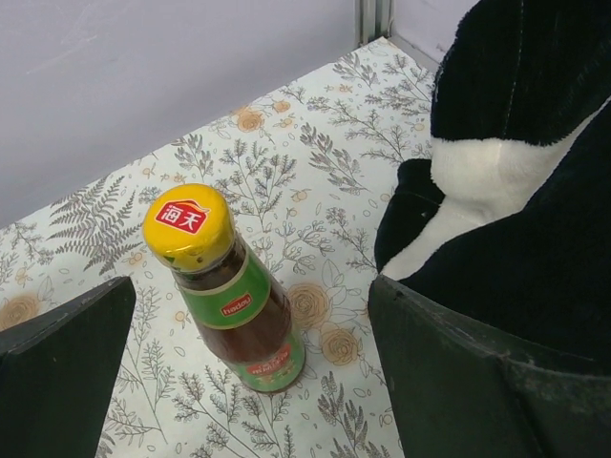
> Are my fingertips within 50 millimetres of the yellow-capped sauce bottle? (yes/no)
Yes
